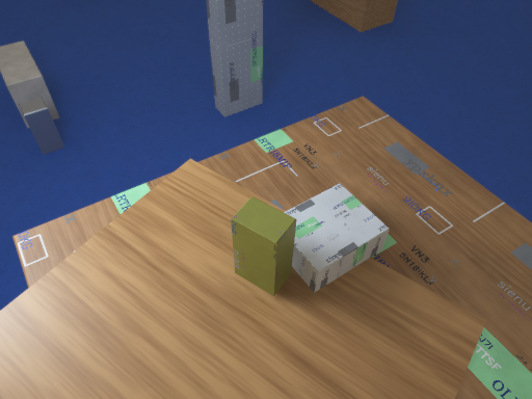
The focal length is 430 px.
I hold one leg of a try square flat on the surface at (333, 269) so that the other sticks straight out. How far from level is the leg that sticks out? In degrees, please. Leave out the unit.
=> 1
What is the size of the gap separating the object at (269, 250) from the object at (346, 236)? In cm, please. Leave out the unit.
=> 0.6
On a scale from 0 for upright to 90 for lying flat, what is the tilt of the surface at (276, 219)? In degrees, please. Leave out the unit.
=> 90
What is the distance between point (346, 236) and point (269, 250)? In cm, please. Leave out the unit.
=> 9.6
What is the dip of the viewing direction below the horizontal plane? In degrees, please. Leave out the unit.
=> 48
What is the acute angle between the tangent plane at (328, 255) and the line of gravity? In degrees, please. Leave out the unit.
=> 90
